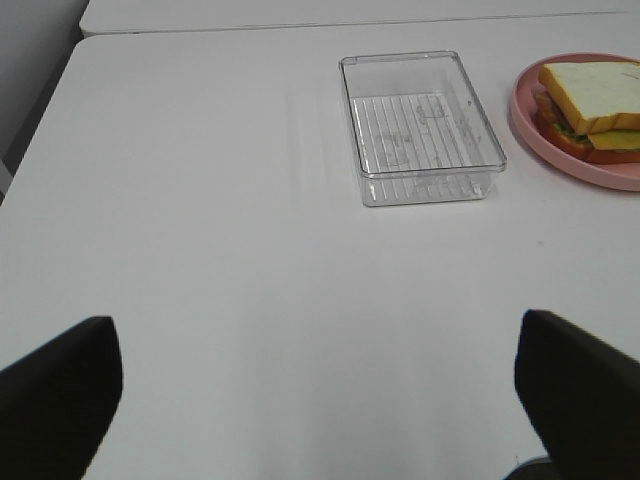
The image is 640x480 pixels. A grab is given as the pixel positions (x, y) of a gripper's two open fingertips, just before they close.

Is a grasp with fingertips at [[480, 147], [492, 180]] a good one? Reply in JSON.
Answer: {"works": false, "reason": "too_narrow"}

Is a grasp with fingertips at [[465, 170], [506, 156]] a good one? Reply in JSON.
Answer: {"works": false, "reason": "off_balance"}

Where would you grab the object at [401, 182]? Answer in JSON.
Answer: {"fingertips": [[449, 142], [504, 143]]}

